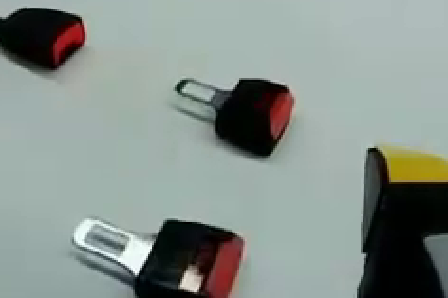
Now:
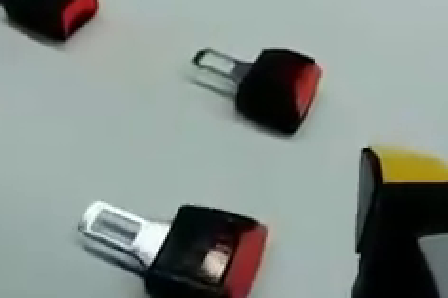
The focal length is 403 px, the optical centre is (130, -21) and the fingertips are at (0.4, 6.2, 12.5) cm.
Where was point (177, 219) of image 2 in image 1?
[162, 232]
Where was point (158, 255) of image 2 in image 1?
[145, 265]
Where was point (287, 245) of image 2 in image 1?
[263, 256]
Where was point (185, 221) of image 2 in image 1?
[169, 234]
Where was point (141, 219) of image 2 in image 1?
[129, 233]
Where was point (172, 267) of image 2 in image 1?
[158, 275]
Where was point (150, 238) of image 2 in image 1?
[138, 250]
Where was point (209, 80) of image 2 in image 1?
[190, 107]
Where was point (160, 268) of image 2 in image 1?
[147, 277]
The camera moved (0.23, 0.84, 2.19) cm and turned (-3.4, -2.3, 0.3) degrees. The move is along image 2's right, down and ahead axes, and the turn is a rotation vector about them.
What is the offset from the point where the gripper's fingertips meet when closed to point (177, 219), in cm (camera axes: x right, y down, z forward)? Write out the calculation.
Same point in image 1: (162, 232)
Lens distortion: too large to triangulate
Estimated depth ≈ 16.6 cm
Right of the camera ≈ 2.2 cm
Down from the camera ≈ 11.4 cm
From the fingertips = (right, down, depth) - fingertips = (2.2, 11.4, 16.6) - (0.4, 6.2, 12.5) = (1.8, 5.2, 4.1) cm
Would the fingertips close on that exact spot? no
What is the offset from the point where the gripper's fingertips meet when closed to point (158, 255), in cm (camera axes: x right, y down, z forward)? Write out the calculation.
Same point in image 1: (145, 265)
Lens distortion: too large to triangulate
Estimated depth ≈ 15.2 cm
Right of the camera ≈ 1.3 cm
Down from the camera ≈ 12.6 cm
From the fingertips = (right, down, depth) - fingertips = (1.3, 12.6, 15.2) - (0.4, 6.2, 12.5) = (0.9, 6.4, 2.7) cm
Would the fingertips close on that exact spot? no
